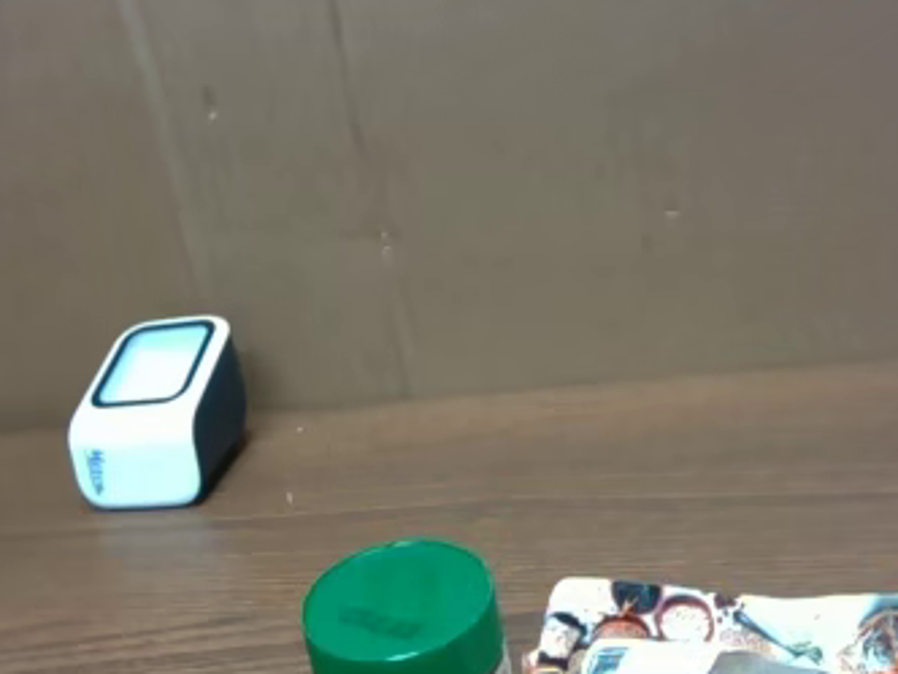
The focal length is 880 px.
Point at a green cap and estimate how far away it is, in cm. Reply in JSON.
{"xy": [404, 626], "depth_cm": 27.8}
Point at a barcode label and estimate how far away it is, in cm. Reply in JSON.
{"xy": [645, 672], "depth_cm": 28.2}
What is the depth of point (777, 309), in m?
0.57
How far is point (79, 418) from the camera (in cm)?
56.7
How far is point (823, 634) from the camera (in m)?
0.27
